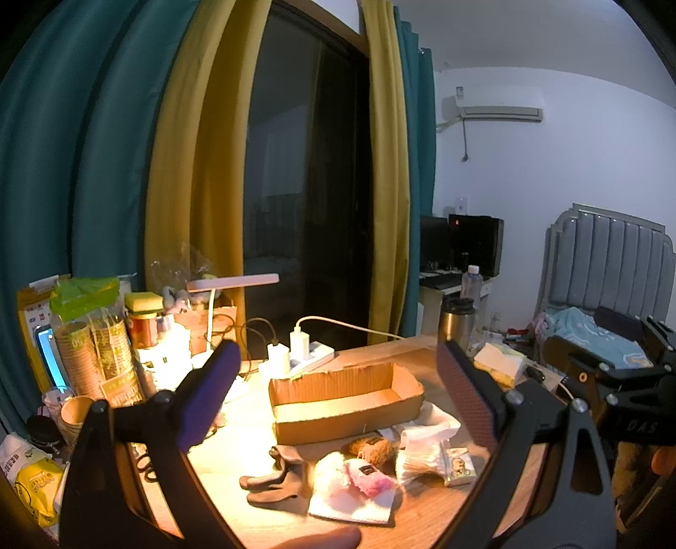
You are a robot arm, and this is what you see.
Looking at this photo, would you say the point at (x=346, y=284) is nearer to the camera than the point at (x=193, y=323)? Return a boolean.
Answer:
false
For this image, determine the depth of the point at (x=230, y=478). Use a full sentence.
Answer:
The distance between the camera and the point at (x=230, y=478) comes out to 26.5 centimeters.
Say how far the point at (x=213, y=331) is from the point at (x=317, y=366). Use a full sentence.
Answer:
Taking depth into account, the point at (x=213, y=331) and the point at (x=317, y=366) are 26.2 centimeters apart.
